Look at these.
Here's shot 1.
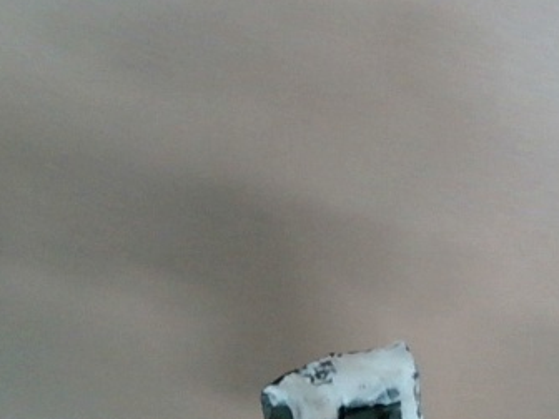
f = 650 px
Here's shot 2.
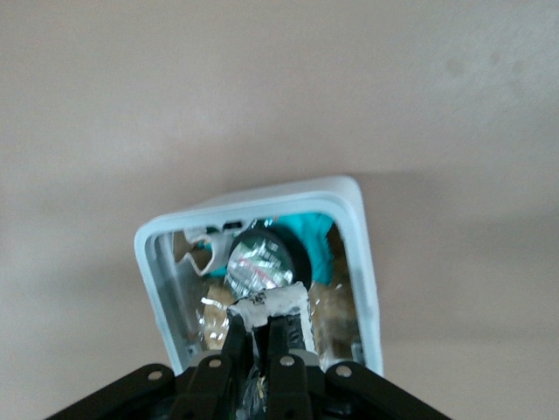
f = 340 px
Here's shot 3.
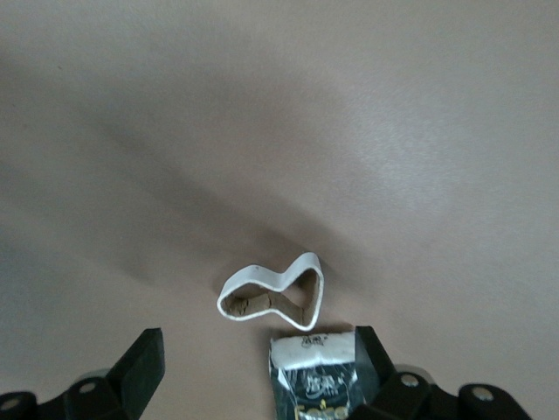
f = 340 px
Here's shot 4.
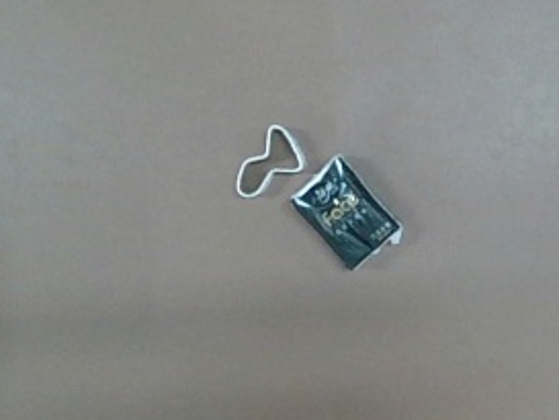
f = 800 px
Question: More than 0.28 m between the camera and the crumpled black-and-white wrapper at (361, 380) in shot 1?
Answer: Nope.

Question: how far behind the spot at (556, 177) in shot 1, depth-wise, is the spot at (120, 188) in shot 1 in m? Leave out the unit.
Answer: 0.044

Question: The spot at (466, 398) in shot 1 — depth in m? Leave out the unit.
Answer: 0.263

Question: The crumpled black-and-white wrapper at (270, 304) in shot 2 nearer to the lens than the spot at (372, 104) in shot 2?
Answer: Yep.

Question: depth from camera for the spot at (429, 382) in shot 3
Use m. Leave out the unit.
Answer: 0.105

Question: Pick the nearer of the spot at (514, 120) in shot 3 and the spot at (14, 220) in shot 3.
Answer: spot at (514, 120) in shot 3

